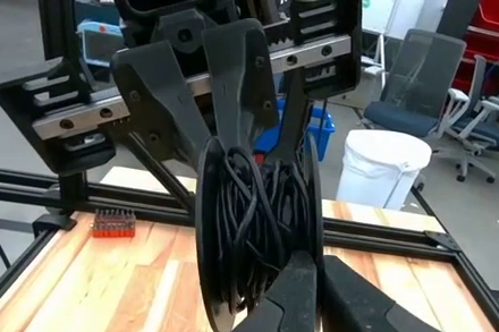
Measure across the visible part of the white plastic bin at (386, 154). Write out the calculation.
Actual span ≈ 36.9 cm
Edges: (344, 162), (417, 174)
Span in the image = √((417 − 344)² + (174 − 162)²) = 74 px
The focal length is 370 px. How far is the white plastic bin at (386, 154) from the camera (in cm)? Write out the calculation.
Depth = focal length × actual span ÷ span in the image = 370 × 36.9 ÷ 74 = 184.5 cm
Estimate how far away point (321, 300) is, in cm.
9.0
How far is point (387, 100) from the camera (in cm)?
304.3
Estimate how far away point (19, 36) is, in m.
4.166
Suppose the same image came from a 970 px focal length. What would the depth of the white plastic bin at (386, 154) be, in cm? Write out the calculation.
Depth = focal length × actual span ÷ span in the image = 970 × 36.9 ÷ 74 = 483.7 cm
